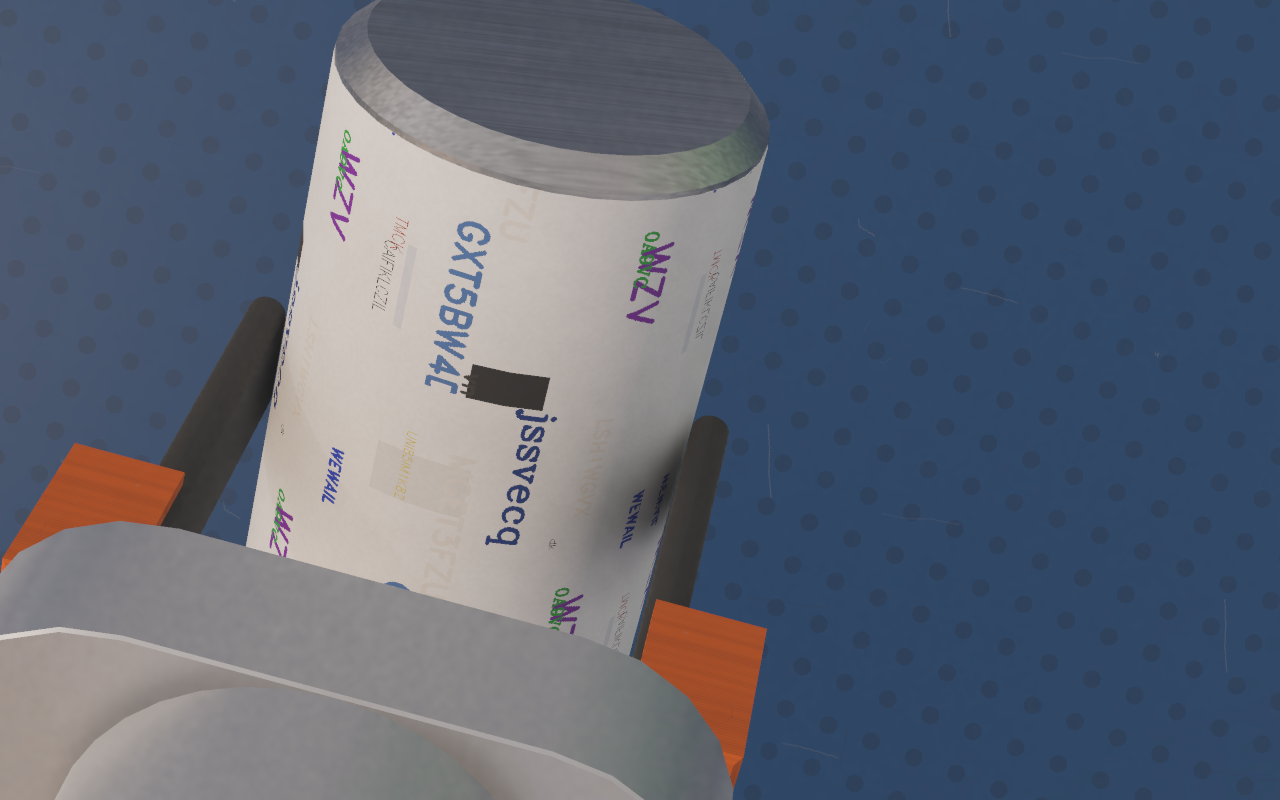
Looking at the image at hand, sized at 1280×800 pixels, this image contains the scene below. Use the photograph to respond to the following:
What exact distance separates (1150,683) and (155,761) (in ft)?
3.56

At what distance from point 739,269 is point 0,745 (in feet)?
3.33

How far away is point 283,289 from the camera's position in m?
1.33

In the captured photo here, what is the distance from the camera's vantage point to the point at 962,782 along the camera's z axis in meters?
1.35

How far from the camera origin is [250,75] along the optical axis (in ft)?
4.36

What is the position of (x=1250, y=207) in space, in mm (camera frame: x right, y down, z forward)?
(296, -93, 1332)

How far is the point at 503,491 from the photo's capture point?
0.41 m

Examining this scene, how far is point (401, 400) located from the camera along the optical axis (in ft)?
1.32

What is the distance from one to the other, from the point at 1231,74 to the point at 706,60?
3.133 feet

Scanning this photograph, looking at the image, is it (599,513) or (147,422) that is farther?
(147,422)

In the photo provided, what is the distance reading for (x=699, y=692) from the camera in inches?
14.46

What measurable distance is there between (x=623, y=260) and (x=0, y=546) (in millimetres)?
1007

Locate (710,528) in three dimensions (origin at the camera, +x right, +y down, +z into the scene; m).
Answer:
(0.034, 0.063, 1.343)

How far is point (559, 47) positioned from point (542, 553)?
7.6 cm

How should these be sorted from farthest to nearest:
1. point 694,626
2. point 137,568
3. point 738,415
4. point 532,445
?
point 738,415
point 532,445
point 694,626
point 137,568

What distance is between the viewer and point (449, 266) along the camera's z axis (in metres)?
0.39

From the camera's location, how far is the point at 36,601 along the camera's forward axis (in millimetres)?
331

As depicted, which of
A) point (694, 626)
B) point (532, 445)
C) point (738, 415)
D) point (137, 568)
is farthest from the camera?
point (738, 415)

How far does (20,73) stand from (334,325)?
967 millimetres

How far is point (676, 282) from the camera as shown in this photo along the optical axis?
399mm

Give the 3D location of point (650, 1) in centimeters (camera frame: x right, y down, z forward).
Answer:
(0.5, -19.2, 132.6)

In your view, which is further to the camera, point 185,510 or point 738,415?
point 738,415

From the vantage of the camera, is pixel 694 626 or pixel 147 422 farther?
pixel 147 422
